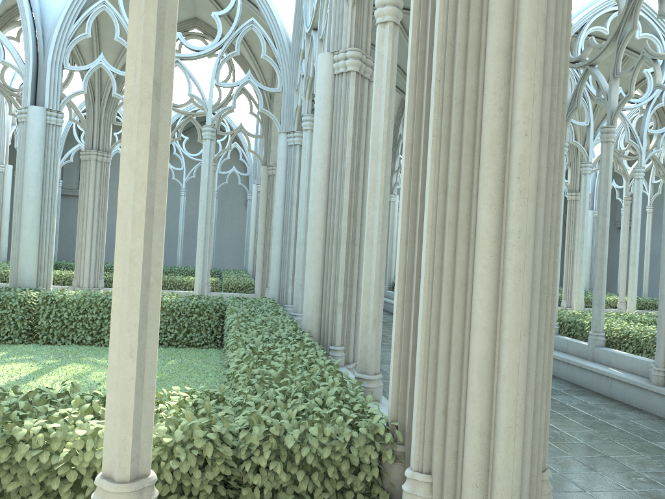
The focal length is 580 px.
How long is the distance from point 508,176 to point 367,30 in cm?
465

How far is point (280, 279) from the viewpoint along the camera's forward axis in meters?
11.0

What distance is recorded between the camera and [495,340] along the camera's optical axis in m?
2.61

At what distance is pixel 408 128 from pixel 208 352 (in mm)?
7103

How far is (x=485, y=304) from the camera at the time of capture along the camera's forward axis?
2.61m

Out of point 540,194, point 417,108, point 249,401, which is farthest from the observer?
point 249,401

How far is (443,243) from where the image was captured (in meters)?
2.74

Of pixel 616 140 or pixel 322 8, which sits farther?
pixel 616 140

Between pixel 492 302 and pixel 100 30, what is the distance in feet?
46.3

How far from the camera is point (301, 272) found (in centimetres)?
943

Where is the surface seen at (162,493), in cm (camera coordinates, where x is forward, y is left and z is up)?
(285, 84, -121)

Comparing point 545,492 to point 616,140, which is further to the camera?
point 616,140

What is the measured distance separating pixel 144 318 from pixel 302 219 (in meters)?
7.02

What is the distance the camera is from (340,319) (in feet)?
20.6

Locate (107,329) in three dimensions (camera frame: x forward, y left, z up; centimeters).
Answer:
(951, 371, -131)

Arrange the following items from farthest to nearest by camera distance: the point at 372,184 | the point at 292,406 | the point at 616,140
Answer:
the point at 616,140 > the point at 372,184 > the point at 292,406

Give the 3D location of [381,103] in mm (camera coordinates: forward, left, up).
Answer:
(4940, -421, 1251)

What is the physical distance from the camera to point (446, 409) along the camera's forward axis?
2.70 metres

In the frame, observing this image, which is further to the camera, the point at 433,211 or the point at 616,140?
the point at 616,140

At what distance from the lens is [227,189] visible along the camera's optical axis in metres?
27.9

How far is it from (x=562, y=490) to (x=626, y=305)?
15.4m

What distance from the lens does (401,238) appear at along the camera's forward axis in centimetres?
317

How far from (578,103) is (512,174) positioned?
8533mm
